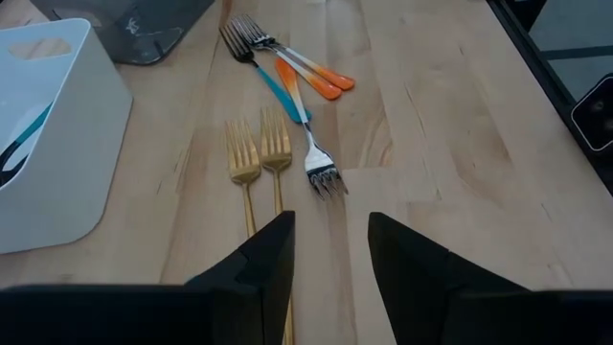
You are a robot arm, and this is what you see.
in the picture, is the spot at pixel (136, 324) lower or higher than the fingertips lower
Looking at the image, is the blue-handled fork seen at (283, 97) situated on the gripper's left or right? left
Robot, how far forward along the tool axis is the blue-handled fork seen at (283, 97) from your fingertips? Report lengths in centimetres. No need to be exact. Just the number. 23
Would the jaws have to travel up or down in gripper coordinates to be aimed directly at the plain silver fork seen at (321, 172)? down
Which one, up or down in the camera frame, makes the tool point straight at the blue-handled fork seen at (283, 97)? up
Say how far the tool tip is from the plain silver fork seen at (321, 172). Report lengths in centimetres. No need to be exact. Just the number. 15
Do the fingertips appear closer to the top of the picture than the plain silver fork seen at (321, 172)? no
